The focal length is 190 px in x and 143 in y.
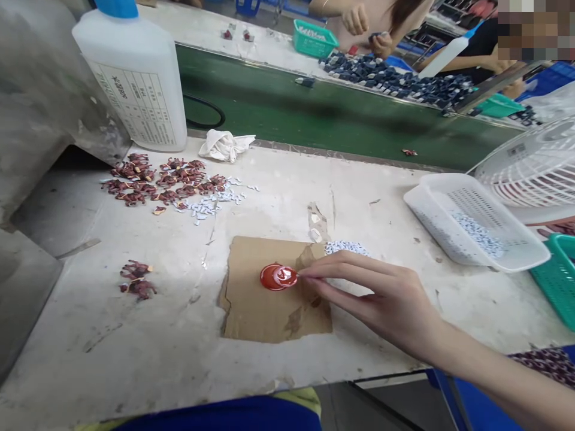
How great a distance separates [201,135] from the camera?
285 millimetres

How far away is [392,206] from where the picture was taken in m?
0.38

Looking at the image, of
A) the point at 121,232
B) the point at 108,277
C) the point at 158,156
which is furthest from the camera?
the point at 158,156

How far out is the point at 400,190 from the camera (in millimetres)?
414

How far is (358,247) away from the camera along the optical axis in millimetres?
294

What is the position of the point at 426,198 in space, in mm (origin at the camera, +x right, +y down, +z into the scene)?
(228, -38, 360)

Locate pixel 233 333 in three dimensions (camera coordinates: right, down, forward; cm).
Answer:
(-5.4, 15.4, 17.6)

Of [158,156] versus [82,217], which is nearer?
[82,217]

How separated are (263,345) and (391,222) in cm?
30.7

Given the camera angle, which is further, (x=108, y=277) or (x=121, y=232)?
(x=121, y=232)

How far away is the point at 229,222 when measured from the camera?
0.24 m

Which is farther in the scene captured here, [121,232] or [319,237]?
[319,237]

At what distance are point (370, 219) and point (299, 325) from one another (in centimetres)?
23.6

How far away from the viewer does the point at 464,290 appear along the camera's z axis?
338 millimetres

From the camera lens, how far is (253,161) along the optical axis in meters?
0.31

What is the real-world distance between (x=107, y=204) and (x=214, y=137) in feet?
0.60

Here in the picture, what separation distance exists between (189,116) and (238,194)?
0.22 m

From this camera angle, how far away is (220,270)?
0.675ft

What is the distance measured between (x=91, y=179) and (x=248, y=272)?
247 millimetres

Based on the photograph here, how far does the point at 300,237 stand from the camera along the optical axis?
0.888ft

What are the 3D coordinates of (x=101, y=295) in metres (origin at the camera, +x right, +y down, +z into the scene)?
(-0.180, 0.104, 0.150)

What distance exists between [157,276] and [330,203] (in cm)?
27.9

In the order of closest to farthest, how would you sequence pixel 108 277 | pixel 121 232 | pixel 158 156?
pixel 108 277 → pixel 121 232 → pixel 158 156
